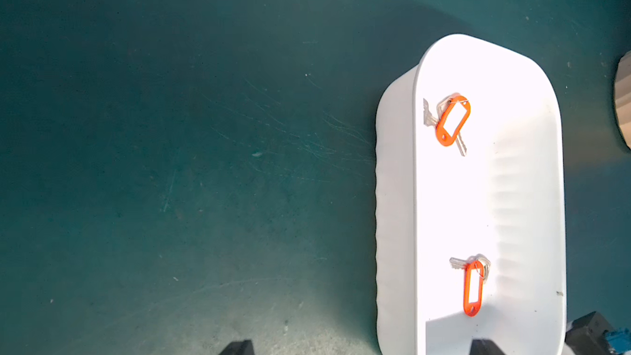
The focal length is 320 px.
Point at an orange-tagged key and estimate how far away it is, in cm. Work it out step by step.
Pixel: (457, 112)
Endpoints: (440, 142), (464, 97)
Apparent size = √((464 − 440)² + (142 − 97)²) = 51 px
Actual size ≈ 4.5 cm
Distance from the camera = focal length × actual size / apparent size = 320 × 4.5 / 51 = 28.2 cm
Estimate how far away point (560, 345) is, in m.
0.256
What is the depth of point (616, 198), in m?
0.451
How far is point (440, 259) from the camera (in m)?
0.273
